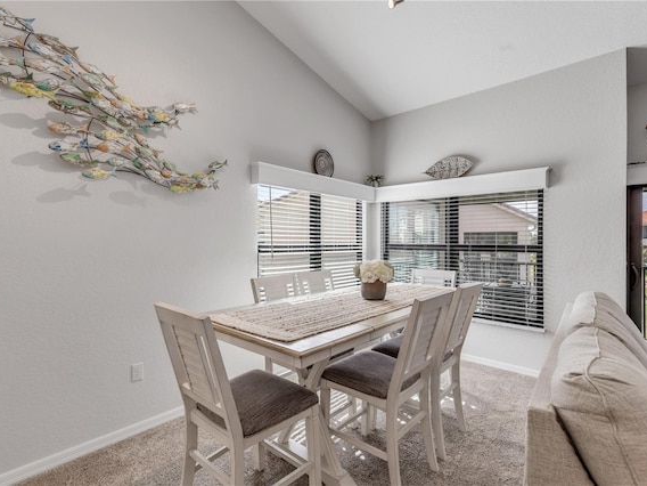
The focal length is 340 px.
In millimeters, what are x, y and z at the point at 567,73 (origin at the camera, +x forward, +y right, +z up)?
(3033, 2139, 1482)

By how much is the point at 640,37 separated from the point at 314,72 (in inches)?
105

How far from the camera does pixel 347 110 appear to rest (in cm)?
407

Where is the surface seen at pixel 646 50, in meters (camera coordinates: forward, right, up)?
(2.72, 2.52, 1.50)

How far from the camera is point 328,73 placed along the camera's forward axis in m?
3.61

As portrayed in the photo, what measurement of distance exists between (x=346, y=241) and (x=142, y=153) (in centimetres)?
245

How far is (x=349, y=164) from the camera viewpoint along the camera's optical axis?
411cm

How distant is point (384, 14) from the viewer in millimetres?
2729

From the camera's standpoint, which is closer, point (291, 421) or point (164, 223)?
point (291, 421)

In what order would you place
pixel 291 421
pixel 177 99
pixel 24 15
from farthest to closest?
1. pixel 177 99
2. pixel 24 15
3. pixel 291 421

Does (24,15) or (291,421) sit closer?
(291,421)

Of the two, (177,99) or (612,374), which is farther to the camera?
(177,99)

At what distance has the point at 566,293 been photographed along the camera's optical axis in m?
3.07

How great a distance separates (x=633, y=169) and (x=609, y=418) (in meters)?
3.03

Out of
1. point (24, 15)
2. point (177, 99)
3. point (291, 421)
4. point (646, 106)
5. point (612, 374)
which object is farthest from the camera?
point (646, 106)

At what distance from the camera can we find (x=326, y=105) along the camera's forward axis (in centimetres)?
376

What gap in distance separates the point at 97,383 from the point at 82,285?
63 cm

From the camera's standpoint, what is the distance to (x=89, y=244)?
81.9 inches

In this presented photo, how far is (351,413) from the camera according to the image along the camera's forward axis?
2.42 m

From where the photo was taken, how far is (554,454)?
33.9 inches

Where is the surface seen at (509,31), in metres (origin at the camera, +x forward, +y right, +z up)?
(2.70, 1.46, 1.66)

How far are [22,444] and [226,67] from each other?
2.86m

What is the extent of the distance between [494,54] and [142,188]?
306 cm
